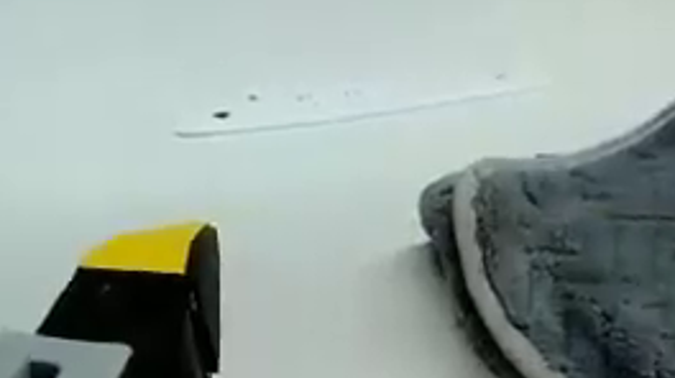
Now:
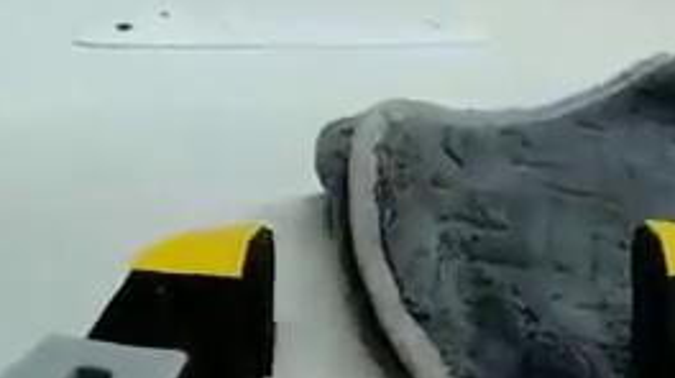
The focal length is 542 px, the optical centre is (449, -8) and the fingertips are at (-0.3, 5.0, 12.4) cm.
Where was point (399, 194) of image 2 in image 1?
[494, 235]
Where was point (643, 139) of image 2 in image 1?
out of view
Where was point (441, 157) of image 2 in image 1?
[523, 201]
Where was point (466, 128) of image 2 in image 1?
[541, 173]
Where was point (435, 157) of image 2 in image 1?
[519, 201]
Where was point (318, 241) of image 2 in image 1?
[428, 279]
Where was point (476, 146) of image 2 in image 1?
[551, 188]
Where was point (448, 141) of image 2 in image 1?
[527, 187]
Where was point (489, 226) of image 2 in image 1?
[567, 252]
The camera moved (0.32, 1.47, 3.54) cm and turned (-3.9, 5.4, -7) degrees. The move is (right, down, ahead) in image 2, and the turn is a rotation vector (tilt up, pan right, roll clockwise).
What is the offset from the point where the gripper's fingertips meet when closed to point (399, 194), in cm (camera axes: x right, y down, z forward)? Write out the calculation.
Match in image 1: (494, 235)
Lens distortion: too large to triangulate
Depth ≈ 15.4 cm
Right of the camera ≈ -1.5 cm
Down from the camera ≈ 6.0 cm
From the fingertips = (right, down, depth) - fingertips = (-1.5, 6.0, 15.4) - (-0.3, 5.0, 12.4) = (-1.2, 1.0, 3.0) cm
Would closing now pinch that exact spot? no
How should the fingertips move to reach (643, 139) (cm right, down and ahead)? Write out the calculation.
Match in image 1: out of view, so can't triangulate
Depth ≈ 23.8 cm
Right of the camera ≈ 9.1 cm
Down from the camera ≈ 6.9 cm
From the fingertips = (right, down, depth) - fingertips = (9.1, 6.9, 23.8) - (-0.3, 5.0, 12.4) = (9.4, 1.9, 11.4) cm
Would closing now pinch that exact spot? no
